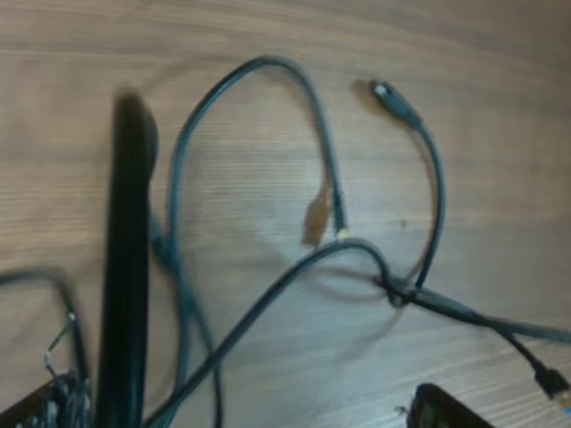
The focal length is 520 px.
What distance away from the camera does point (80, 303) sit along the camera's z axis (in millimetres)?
270

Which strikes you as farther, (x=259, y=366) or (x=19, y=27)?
(x=259, y=366)

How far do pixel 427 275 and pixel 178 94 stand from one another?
245 mm

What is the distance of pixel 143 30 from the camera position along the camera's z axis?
0.935 ft

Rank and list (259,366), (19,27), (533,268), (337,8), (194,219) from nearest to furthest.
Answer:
(19,27)
(194,219)
(259,366)
(337,8)
(533,268)

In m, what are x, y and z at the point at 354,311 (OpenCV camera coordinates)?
(0.050, 0.071, 0.379)

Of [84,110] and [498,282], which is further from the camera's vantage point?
[498,282]

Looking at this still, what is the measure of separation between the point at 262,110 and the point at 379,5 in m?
0.131

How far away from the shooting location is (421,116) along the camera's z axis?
16.14 inches

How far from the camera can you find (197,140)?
30.5 centimetres

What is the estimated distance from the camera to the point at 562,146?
1.713ft

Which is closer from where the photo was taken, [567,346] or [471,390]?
[471,390]

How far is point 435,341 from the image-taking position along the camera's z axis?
0.429 metres

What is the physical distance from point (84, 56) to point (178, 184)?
0.086 meters

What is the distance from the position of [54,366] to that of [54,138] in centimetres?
12.0

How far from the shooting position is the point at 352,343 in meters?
0.379

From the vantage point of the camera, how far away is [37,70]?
0.834 feet

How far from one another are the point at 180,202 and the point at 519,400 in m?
0.394

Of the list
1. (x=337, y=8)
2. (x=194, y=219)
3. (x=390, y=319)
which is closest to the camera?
(x=194, y=219)

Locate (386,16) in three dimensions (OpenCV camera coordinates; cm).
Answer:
(7.3, -14.6, 38.6)

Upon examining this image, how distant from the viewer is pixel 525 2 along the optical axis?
0.480m

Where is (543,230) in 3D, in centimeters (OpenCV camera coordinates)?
(24.7, 1.6, 50.9)

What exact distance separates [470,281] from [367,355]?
0.413ft
